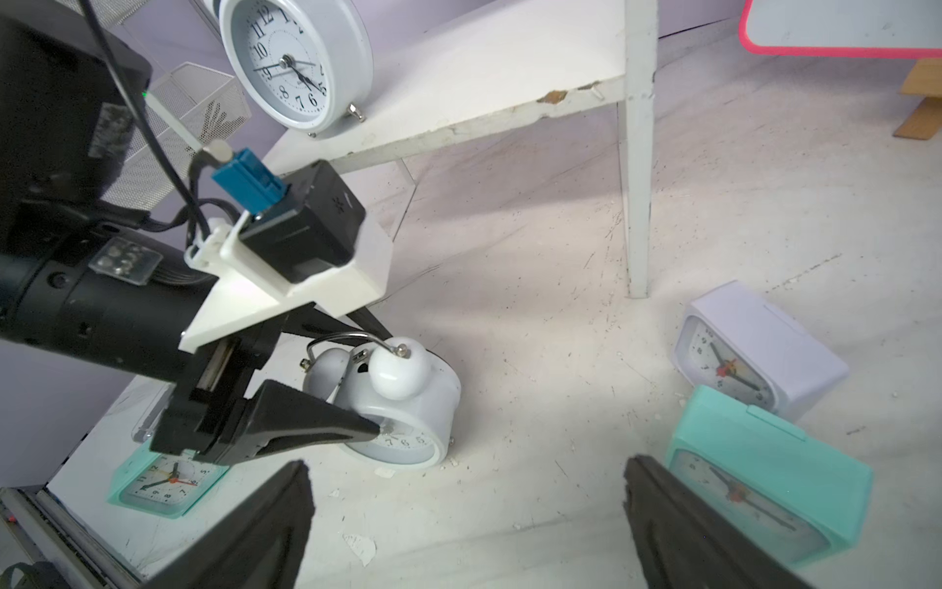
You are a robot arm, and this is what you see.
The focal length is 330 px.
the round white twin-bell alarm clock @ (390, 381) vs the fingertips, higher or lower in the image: Higher
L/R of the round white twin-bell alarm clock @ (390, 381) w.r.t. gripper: Left
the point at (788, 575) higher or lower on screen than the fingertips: Lower
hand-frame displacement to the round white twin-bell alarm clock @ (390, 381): Left 4 centimeters, then down 4 centimeters, then forward 8 centimeters
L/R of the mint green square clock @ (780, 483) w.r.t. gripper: Right
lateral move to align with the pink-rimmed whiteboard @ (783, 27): Right 27 centimeters
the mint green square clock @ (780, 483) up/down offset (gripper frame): Down 3 centimeters
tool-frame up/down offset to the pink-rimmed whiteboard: Up 15 centimeters
